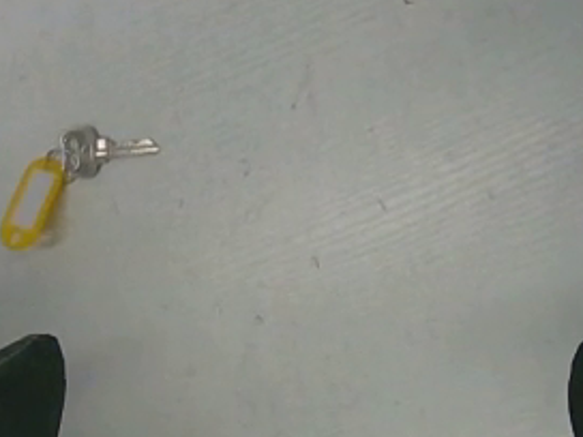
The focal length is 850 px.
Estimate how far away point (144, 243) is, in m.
0.395
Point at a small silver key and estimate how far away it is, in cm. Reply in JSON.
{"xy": [86, 148], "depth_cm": 40.1}
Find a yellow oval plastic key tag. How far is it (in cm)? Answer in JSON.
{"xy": [43, 181], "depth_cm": 40.8}
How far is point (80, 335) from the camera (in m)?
0.412
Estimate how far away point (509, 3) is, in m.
0.329
